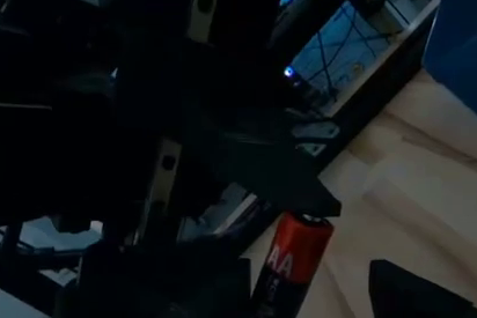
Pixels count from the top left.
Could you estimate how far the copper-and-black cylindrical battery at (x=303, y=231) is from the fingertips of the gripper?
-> 0.6 in.
